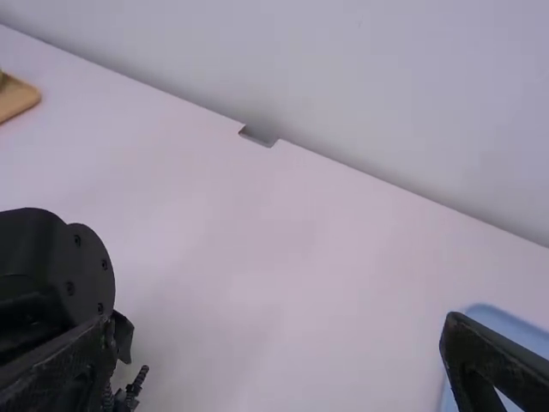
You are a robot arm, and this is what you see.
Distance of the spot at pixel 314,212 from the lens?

47.2 cm

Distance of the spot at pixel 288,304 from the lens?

38.4 cm

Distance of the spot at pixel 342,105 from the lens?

50.0 cm

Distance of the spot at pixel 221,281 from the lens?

39.5 cm

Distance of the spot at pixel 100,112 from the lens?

57.9 cm

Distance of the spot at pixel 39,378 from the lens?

6.7 cm

